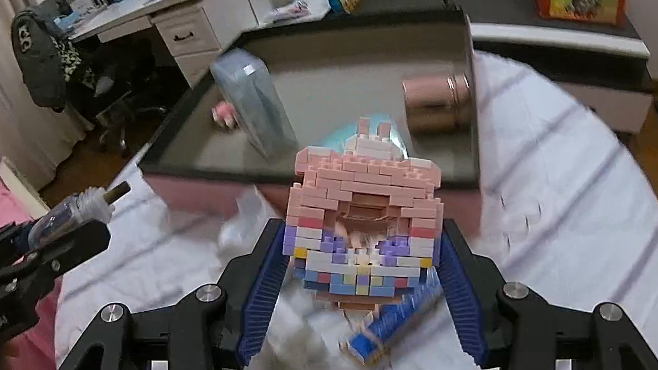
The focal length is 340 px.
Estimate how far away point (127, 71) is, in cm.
157.6
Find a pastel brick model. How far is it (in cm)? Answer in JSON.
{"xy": [364, 216], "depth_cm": 10.7}
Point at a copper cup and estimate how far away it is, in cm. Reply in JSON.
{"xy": [438, 103], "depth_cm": 26.1}
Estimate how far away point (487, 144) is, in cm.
26.8
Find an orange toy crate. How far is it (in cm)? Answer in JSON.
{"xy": [580, 0], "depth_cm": 89.8}
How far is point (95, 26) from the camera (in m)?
1.336
